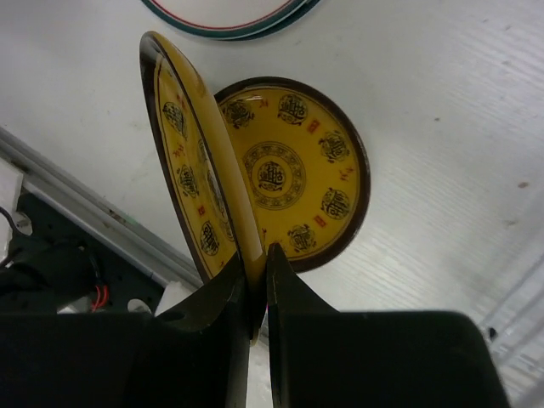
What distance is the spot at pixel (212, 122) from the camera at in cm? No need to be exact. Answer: 11
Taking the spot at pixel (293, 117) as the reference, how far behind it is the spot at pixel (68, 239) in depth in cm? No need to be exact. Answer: 12
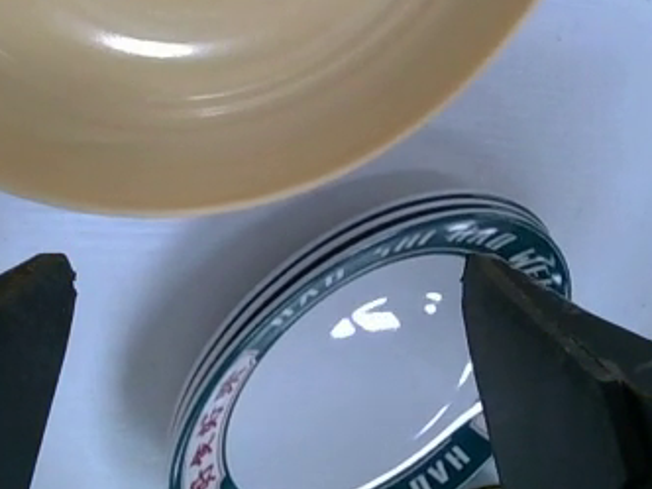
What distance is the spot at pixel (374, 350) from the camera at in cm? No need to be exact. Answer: 30
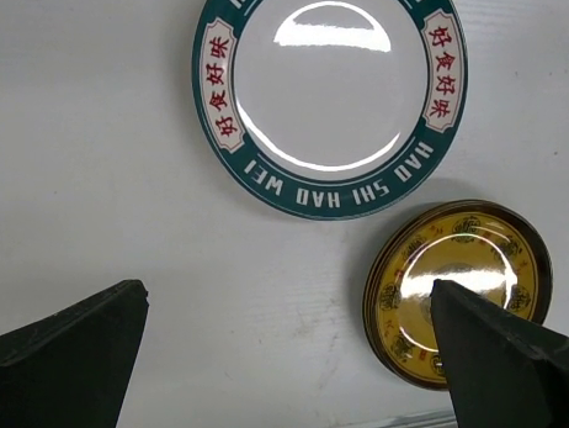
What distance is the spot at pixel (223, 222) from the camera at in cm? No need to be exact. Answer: 34
